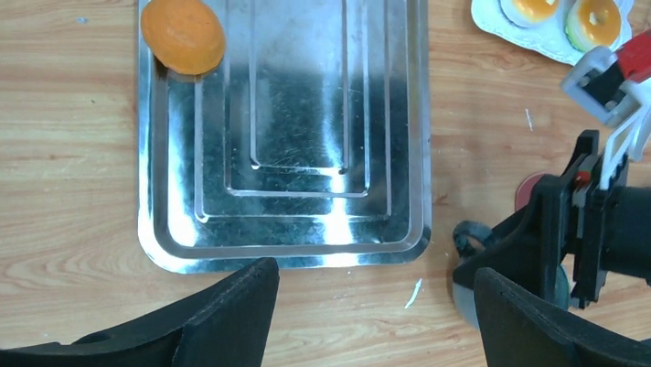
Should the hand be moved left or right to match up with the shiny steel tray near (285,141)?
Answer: Left
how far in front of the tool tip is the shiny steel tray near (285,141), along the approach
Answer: Roughly 203 millimetres
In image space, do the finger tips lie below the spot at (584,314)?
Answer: No
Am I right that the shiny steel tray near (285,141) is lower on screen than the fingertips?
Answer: No
